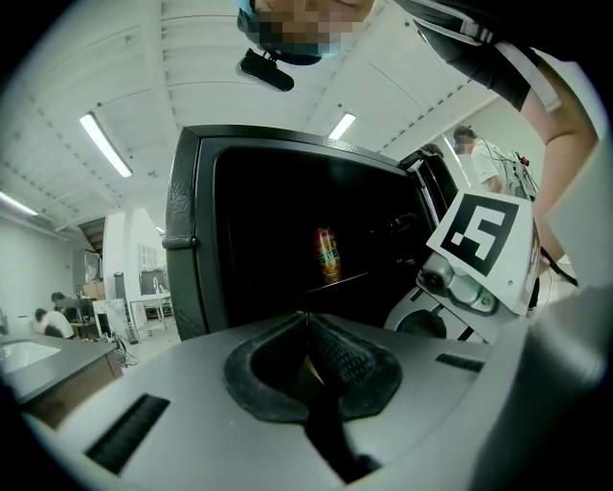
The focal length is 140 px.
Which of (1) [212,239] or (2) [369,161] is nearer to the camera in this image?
(1) [212,239]

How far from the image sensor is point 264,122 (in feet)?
6.82

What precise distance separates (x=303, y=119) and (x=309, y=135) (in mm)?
2951

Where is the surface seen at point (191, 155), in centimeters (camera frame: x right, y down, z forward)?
(-11.1, -8.5, 10.4)

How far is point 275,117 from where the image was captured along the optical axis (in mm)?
2031

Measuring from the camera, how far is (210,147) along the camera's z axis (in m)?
0.11

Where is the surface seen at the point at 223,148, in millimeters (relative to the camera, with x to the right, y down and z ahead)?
(-84, -97, 119)

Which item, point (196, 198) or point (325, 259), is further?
point (325, 259)

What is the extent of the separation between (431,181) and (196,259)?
43.0 centimetres

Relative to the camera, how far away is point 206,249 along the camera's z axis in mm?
98

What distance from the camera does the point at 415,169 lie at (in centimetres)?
28.8

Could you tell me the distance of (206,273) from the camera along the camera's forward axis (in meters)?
0.10

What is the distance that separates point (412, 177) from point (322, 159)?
241 mm

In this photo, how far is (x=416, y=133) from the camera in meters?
2.24

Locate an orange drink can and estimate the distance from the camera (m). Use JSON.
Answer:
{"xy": [329, 253], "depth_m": 0.386}

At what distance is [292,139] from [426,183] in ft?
1.07

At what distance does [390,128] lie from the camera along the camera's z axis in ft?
7.73

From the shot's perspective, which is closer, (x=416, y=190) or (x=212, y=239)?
(x=212, y=239)
